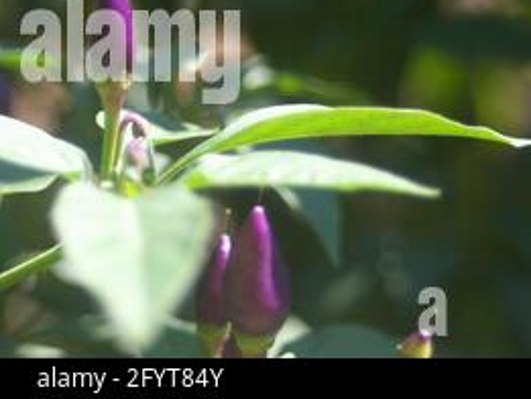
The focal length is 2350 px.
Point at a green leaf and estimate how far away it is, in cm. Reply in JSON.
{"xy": [334, 125], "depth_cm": 36.2}
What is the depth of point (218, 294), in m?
0.403
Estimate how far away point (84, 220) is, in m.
0.316
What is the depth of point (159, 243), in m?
0.310
